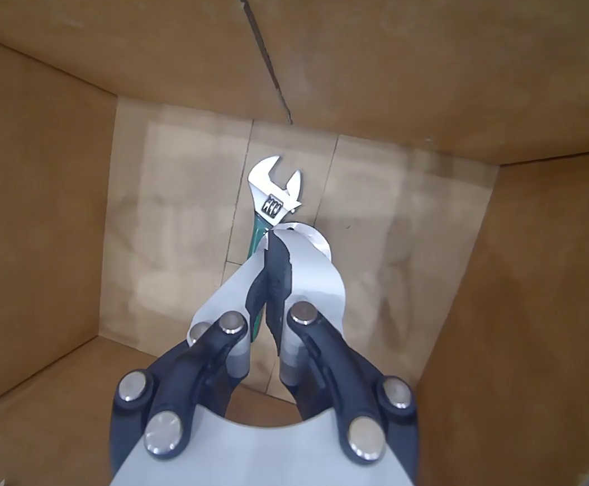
The distance from the camera to the steel adjustable wrench @ (275, 192) is 19.6 centimeters.
From the lens, the spot at (325, 23) is about 7.4 centimeters away.
The spot at (479, 381) and the steel adjustable wrench @ (275, 192) are 17.1 centimeters apart.
The depth of the spot at (479, 381) is 14.8 centimeters.
Between the spot at (484, 134) and the spot at (409, 390), the one that comes first in depth is the spot at (409, 390).
